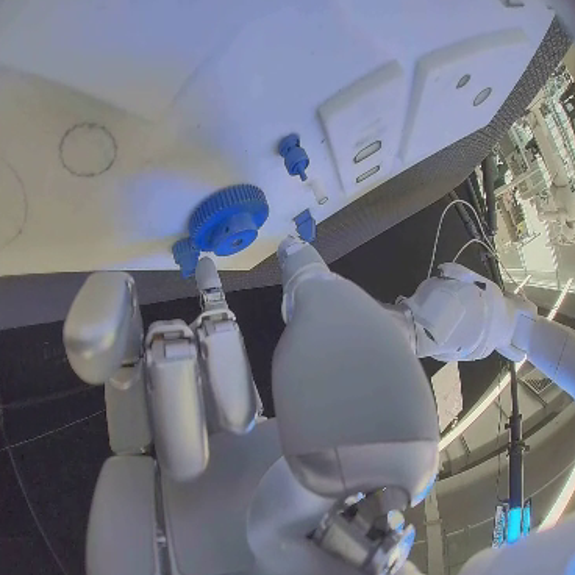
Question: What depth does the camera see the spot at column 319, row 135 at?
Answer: 11.9 cm

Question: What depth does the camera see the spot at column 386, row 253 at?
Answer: 68.4 cm

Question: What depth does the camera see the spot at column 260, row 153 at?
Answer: 11.2 cm

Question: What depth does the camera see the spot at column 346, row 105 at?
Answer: 9.5 cm

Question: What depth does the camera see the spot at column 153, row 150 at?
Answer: 7.2 cm

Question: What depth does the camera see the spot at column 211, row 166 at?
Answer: 10.1 cm

